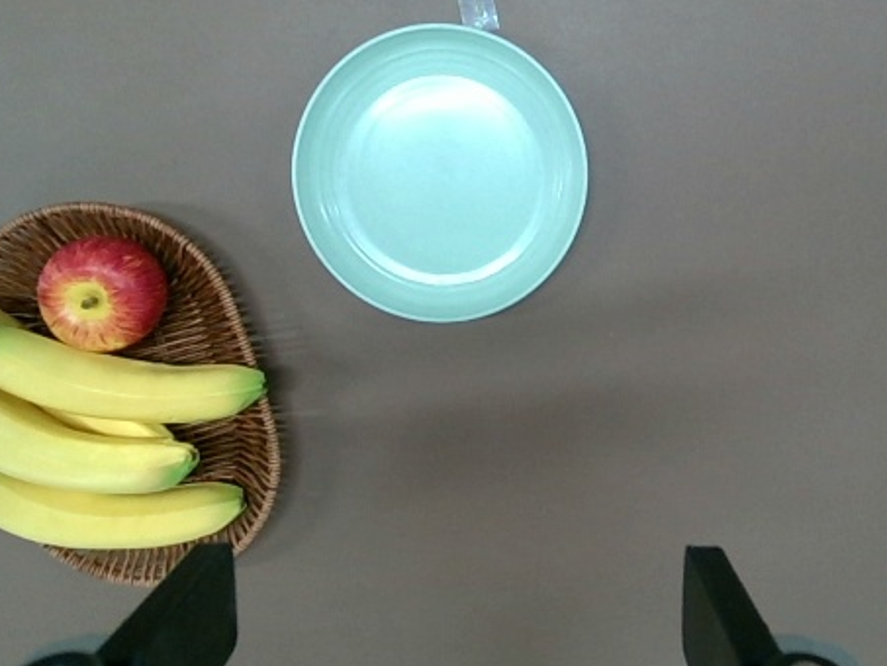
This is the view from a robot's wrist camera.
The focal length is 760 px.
Input: Of the two sideways gaps around the red apple, is the gap to the left border the smaller one?
A. no B. yes
Output: B
Input: Does a leftward nudge carry the red apple away from the centre or toward the centre of the image?
A. away from the centre B. toward the centre
Output: A
